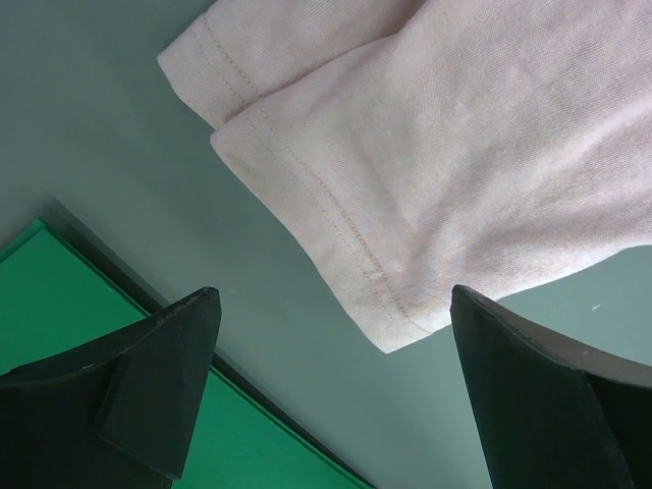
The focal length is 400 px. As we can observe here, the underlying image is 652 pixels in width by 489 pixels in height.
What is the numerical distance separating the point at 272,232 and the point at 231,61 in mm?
77

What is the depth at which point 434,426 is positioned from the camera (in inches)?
10.14

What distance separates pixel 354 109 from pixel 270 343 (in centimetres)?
14.7

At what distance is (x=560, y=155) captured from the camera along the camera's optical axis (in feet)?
0.450

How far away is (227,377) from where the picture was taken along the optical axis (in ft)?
0.841

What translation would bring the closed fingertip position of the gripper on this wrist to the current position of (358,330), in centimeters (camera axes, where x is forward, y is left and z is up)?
(7.0, -1.4, -2.8)

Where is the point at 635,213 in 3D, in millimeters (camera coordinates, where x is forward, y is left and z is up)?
(138, -106, 11)

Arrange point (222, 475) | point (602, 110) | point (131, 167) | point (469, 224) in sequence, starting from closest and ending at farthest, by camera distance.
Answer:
point (602, 110)
point (469, 224)
point (131, 167)
point (222, 475)

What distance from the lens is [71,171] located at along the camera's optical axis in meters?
0.186

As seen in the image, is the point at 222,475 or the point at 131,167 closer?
the point at 131,167

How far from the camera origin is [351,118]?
145 millimetres

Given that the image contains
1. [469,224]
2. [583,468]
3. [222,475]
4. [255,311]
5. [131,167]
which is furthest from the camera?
[222,475]

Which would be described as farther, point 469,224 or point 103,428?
point 469,224

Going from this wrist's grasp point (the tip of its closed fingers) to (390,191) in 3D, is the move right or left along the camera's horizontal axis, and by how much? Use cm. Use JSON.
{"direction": "right", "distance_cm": 2.3}

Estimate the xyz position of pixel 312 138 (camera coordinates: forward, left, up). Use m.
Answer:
(0.150, 0.007, 0.040)

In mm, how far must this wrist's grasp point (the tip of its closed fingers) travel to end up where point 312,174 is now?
49

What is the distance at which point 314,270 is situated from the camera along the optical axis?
0.654 feet

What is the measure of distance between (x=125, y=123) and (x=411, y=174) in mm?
122

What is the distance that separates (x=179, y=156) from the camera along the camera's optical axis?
17.4 centimetres

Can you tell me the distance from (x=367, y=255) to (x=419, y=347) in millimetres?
76

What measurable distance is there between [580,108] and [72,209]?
22.4 centimetres

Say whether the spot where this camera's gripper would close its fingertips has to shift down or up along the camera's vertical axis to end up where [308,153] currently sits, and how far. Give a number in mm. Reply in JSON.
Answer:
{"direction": "up", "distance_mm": 55}

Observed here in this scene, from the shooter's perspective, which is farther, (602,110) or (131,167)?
(131,167)

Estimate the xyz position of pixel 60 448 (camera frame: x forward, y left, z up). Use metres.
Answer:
(0.066, 0.045, -0.034)

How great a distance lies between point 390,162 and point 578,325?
129mm

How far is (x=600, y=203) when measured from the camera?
140mm

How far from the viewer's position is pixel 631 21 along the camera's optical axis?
0.113 m
